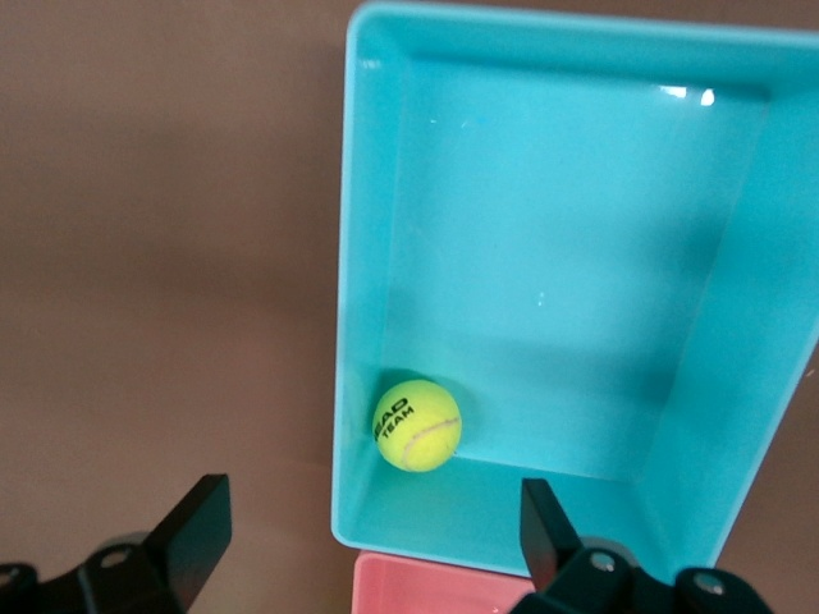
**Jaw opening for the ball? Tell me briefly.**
It measures about 6.5cm.

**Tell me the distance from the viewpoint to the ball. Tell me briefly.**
About 34.6cm from the camera.

